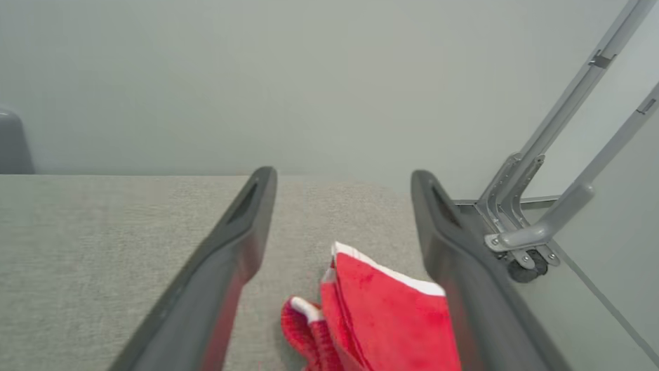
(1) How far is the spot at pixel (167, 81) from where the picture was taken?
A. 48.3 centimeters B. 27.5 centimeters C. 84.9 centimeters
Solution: A. 48.3 centimeters
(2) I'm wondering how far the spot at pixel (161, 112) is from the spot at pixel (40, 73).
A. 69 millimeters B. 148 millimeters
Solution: B. 148 millimeters
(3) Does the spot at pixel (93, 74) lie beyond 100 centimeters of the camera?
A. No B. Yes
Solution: A. No
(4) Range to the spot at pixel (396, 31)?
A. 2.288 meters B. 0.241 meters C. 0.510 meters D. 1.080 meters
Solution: C. 0.510 meters
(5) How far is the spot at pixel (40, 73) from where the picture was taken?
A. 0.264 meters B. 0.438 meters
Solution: B. 0.438 meters
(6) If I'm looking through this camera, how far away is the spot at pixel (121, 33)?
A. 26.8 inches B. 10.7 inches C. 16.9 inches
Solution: C. 16.9 inches
